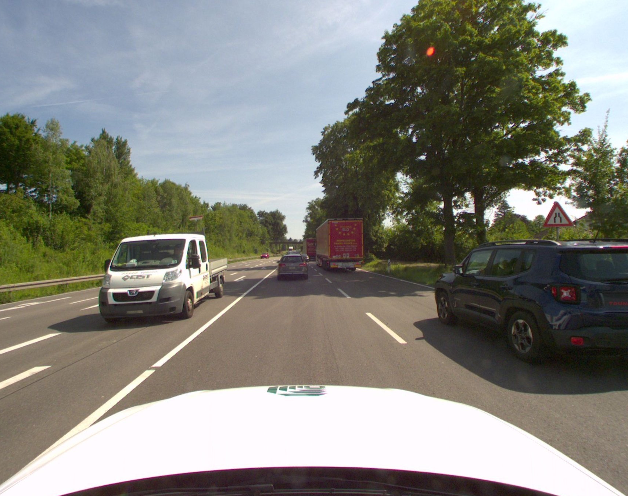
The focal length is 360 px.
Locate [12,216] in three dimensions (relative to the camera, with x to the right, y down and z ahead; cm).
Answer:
(-2625, -265, 2923)

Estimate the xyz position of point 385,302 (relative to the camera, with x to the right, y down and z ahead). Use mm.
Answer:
(2046, 1608, 10684)

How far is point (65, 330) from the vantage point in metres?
7.51

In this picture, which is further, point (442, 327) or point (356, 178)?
point (356, 178)

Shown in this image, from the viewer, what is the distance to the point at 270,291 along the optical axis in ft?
46.1

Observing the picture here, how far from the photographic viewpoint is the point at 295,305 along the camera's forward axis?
1020 centimetres

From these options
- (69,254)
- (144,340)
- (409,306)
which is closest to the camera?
(144,340)

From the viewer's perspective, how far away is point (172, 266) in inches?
326

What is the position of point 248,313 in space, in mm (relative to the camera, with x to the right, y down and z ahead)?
(-1711, 1657, 8970)

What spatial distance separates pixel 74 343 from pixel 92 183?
38.1m

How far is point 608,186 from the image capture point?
16334 millimetres

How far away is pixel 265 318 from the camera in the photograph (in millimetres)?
8385

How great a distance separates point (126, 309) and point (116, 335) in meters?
0.96

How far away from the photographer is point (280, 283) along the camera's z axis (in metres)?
18.0

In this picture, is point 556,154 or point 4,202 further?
point 4,202

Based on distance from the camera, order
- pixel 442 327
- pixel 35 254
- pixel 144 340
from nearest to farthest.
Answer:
1. pixel 144 340
2. pixel 442 327
3. pixel 35 254

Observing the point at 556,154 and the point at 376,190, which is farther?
the point at 376,190

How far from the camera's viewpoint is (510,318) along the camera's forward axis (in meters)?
5.32

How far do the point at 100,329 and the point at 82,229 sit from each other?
3159cm

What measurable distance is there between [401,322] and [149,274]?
5.75 meters

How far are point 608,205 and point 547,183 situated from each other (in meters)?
6.17

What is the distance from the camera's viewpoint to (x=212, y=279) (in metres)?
11.8

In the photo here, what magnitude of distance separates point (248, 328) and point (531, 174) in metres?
19.6
